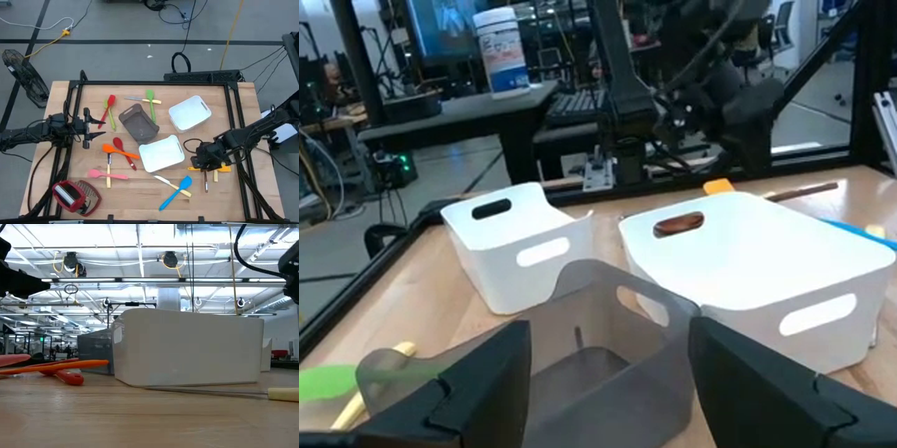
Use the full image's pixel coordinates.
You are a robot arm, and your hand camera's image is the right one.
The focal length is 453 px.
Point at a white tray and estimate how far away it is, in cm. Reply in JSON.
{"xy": [770, 257], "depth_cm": 40.4}
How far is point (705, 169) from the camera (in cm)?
73.8
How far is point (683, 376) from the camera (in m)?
0.270
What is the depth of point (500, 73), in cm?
116.6
